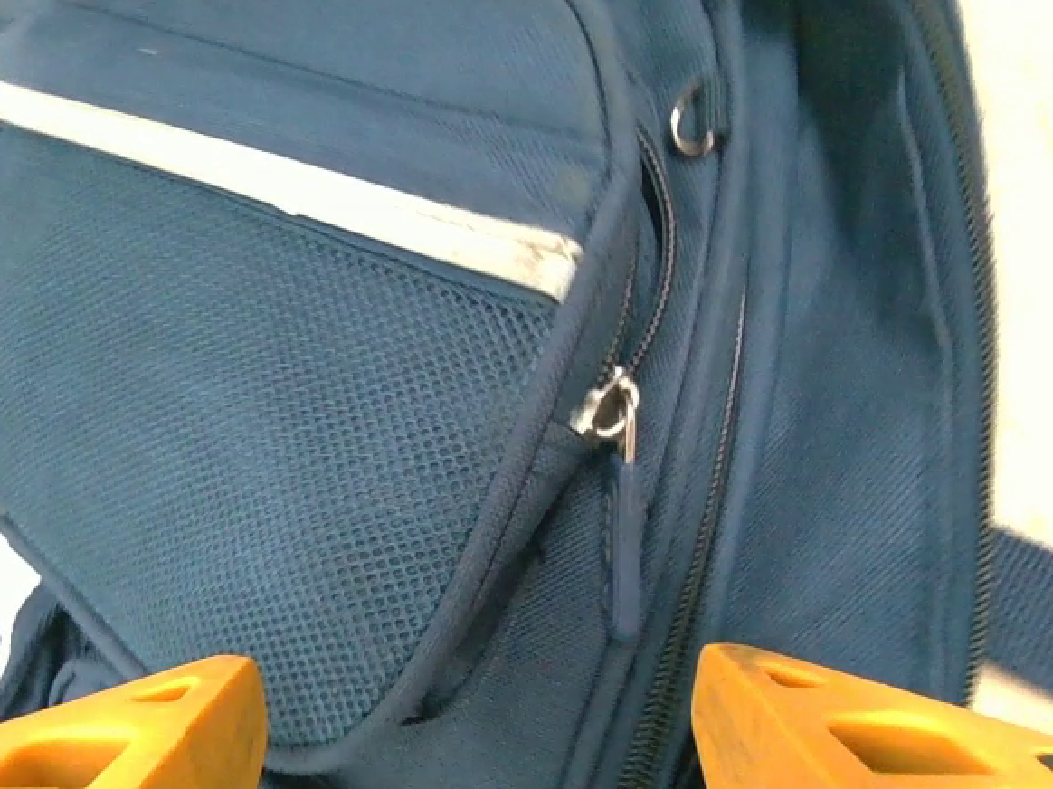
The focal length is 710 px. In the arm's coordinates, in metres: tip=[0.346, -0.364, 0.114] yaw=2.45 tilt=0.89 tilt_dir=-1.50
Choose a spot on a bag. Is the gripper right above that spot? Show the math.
Bag: at (460, 355)
Going straight down, the gripper lands at: (624, 641)
Offset right in the image ≈ -0.013 m
Offset up in the image ≈ 0.048 m
Image right, in the arm's axes = (cos(yaw), sin(yaw)) = (cos(2.45), sin(2.45)) = (-0.770, 0.638)
Image up, in the arm's axes = (-sin(yaw), cos(yaw)) = (-0.638, -0.770)
Move = offset right * image right + offset up * image up = -0.013 * (-0.770, 0.638) + 0.048 * (-0.638, -0.770) = (-0.021, -0.045) m
New position = tip + move = (0.346, -0.364) + (-0.021, -0.045) = (0.325, -0.409) m
Distance to move = sqrt((-0.021)^2 + (-0.045)^2) = 0.050 m
Lined up (within 0.02 m)? 0.050 >= 0.02, so no
